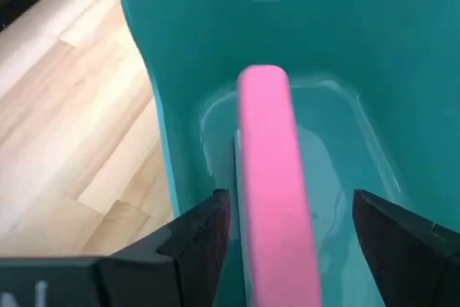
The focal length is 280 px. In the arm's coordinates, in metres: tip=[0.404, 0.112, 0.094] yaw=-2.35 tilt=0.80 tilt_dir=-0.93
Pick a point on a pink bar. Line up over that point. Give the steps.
Pink bar: at (280, 235)
Going straight down, the gripper lands at: (281, 218)
Offset right in the image ~ 0.000 m
Offset up in the image ~ -0.007 m
Image right, in the arm's axes = (cos(yaw), sin(yaw)) = (cos(-2.35), sin(-2.35)) = (-0.703, -0.711)
Image up, in the arm's axes = (-sin(yaw), cos(yaw)) = (0.711, -0.703)
Move = offset right * image right + offset up * image up = 0.000 * (-0.703, -0.711) + (-0.007) * (0.711, -0.703) = (-0.005, 0.005) m
Goal = tip + move = (0.404, 0.112) + (-0.005, 0.005) = (0.399, 0.117) m
Length of the move = sqrt((-0.005)**2 + 0.005**2) = 0.007 m
Already lined up (within 0.02 m)? 0.007 < 0.02, so yes
